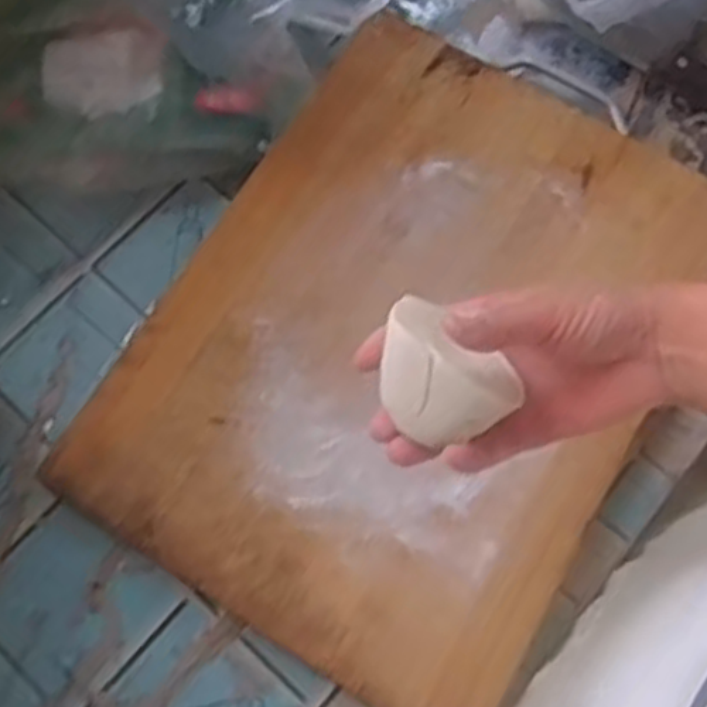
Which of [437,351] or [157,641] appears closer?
[437,351]

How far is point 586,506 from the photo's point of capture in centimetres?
60.3

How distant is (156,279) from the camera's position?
0.67 meters

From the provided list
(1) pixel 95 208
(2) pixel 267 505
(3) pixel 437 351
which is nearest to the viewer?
(3) pixel 437 351

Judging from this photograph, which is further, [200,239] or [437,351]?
[200,239]

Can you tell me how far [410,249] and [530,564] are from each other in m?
0.21

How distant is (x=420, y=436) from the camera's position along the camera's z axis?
448 millimetres

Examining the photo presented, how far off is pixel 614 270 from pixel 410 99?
0.590 ft

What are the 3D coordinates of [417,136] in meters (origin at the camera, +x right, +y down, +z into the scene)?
(0.044, -0.148, 0.659)

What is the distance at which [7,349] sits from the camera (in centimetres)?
65.4

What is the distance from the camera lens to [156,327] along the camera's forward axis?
2.058 ft

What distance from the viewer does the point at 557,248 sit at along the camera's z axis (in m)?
0.64

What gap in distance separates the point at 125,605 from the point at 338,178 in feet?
0.98

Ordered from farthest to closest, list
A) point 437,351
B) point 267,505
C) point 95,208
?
point 95,208 → point 267,505 → point 437,351

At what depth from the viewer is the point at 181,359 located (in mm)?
623

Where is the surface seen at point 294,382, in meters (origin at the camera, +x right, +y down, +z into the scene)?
(-0.036, 0.017, 0.618)

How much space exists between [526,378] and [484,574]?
0.582ft

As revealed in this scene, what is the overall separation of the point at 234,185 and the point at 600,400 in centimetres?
33.2

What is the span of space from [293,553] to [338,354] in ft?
0.40

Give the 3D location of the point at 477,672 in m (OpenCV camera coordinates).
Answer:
(0.070, 0.178, 0.581)

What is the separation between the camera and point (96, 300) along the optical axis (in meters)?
0.66

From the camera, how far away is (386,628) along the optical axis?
0.58 meters
